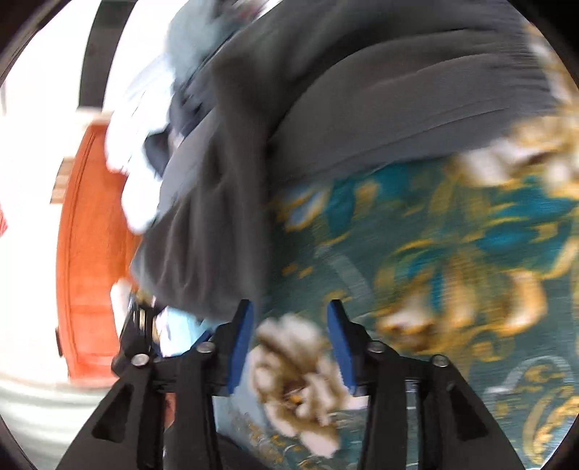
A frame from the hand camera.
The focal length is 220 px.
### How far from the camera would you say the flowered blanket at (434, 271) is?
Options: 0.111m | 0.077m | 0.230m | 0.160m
0.111m

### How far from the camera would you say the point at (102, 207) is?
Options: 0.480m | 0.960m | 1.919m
0.960m

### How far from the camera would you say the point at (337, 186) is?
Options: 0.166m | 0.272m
0.166m

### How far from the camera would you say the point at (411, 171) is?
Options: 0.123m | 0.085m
0.123m

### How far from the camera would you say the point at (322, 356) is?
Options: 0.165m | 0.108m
0.165m

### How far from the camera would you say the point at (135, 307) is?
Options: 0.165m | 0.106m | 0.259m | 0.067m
0.259m

